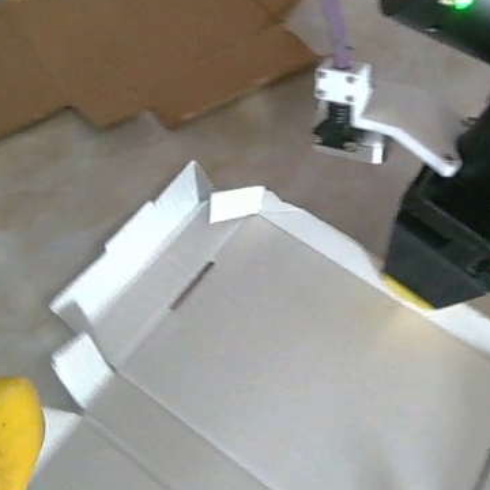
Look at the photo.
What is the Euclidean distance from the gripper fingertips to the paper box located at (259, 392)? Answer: 21.6 centimeters
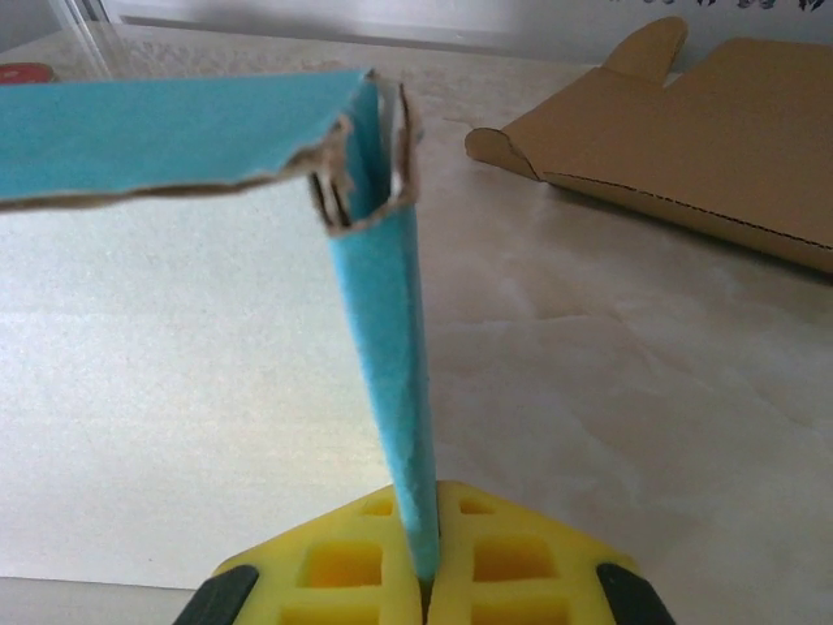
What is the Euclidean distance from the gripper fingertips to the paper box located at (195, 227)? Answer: 6.2 centimeters
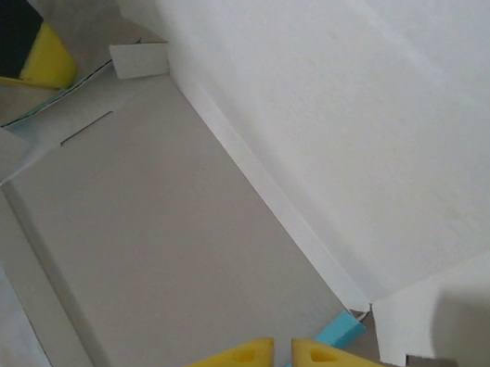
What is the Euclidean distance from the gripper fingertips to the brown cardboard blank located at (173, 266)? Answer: 13.2 centimeters
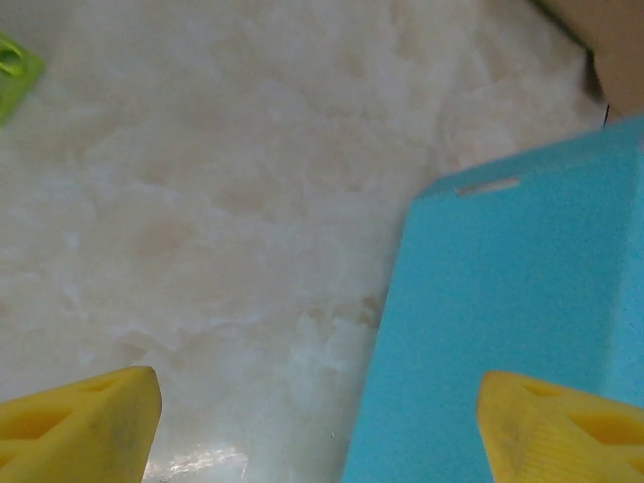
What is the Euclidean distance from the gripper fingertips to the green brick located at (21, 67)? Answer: 16.2 centimeters
